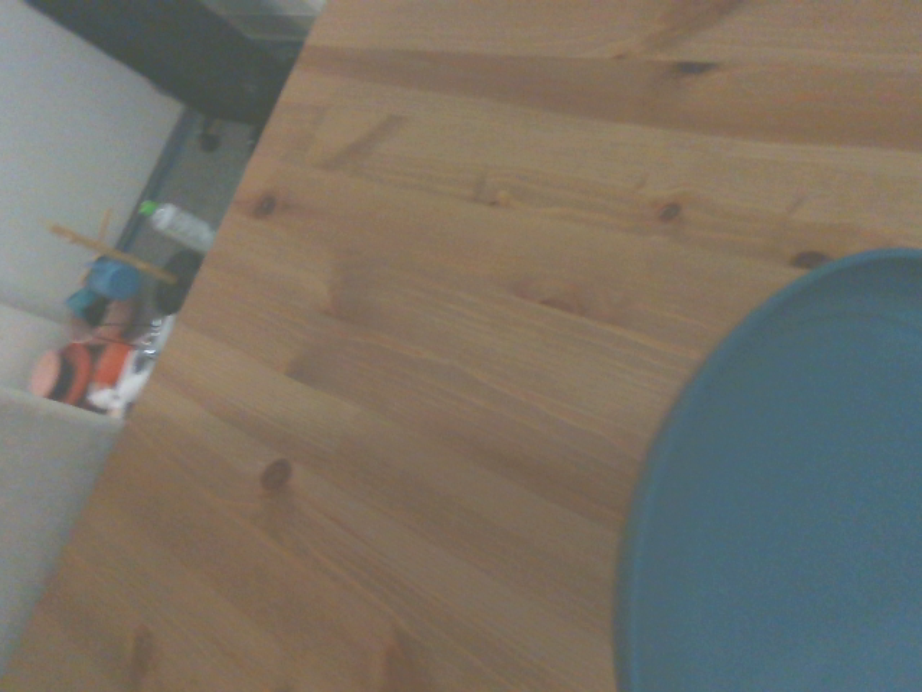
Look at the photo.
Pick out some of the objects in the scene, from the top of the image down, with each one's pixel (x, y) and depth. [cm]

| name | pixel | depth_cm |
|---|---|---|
| clear plastic bottle | [169, 219] | 198.5 |
| wooden stick | [64, 232] | 191.5 |
| blue plastic object | [110, 278] | 197.9 |
| orange and black object | [64, 375] | 200.6 |

